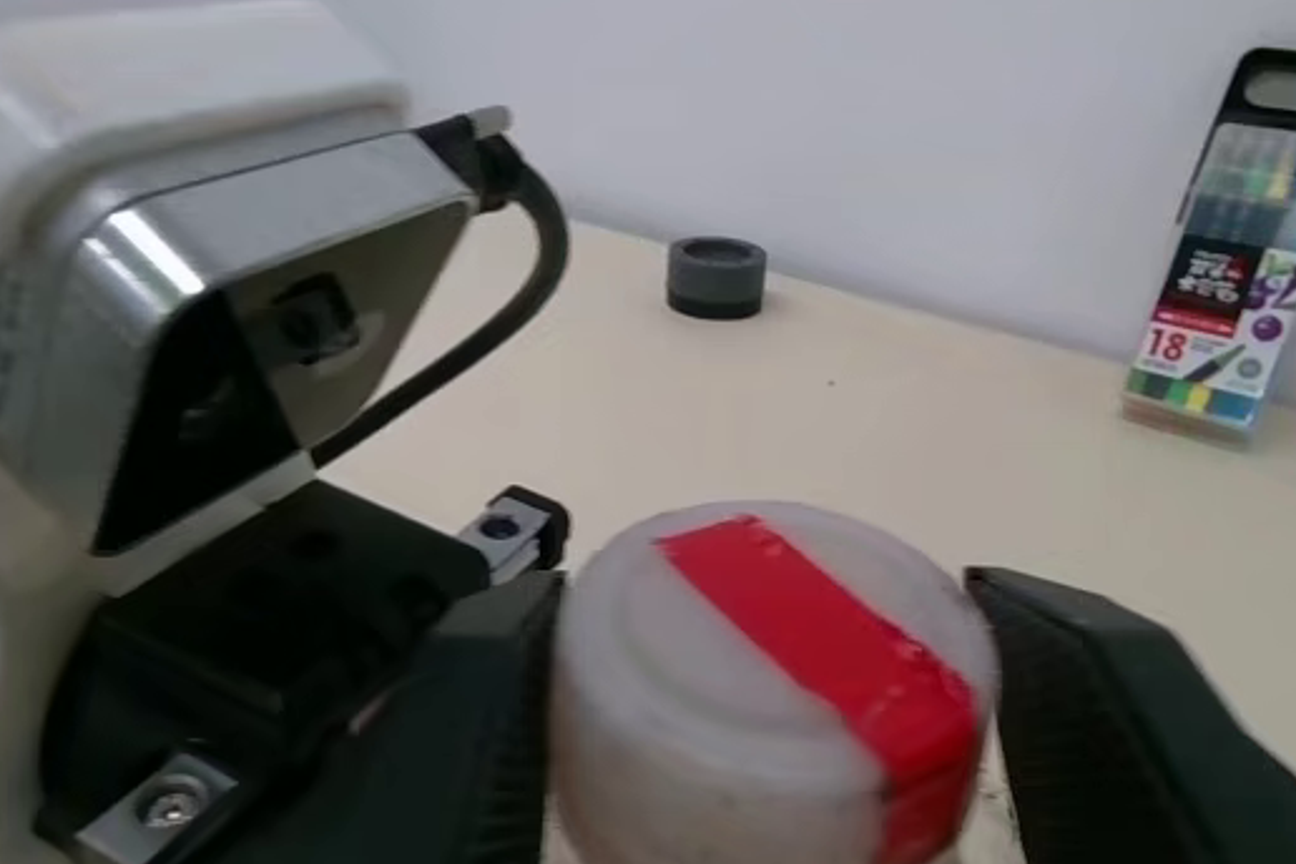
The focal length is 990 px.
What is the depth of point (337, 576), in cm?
13.6
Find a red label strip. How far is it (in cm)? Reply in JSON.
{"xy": [900, 699], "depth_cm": 8.0}
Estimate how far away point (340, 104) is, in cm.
10.0
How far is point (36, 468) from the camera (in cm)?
9.9
